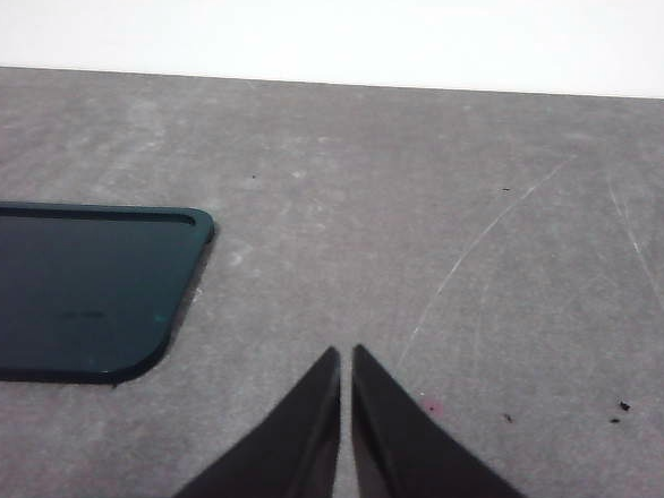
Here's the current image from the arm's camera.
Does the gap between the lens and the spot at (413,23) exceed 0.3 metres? yes
